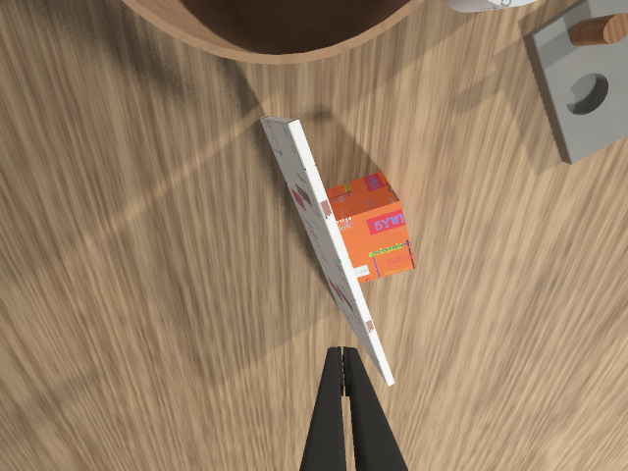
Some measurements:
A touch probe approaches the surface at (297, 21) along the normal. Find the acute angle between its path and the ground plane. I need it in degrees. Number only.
90

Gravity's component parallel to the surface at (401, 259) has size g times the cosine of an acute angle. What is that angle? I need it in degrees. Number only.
90

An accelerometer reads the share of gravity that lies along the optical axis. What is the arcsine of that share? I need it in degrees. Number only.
62

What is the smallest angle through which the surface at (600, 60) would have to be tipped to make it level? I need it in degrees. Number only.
0

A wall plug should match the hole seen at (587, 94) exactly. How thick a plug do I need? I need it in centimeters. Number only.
2

